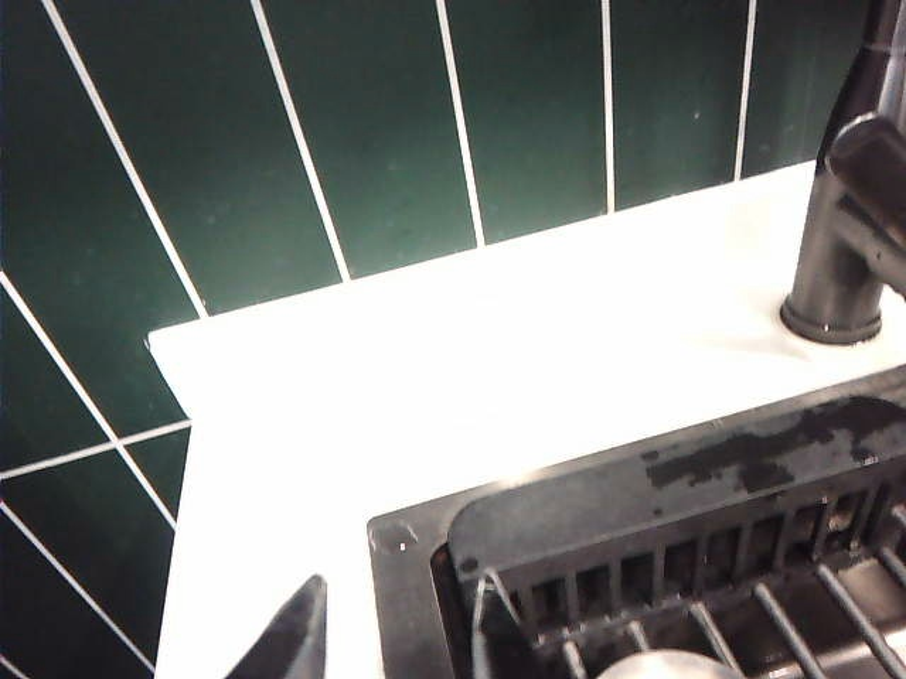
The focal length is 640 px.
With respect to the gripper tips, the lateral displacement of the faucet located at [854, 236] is 18 centimeters right.
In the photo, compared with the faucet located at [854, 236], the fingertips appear lower.
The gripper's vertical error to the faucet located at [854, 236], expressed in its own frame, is 2 centimeters down.
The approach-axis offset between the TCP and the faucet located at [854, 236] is 21 centimeters.
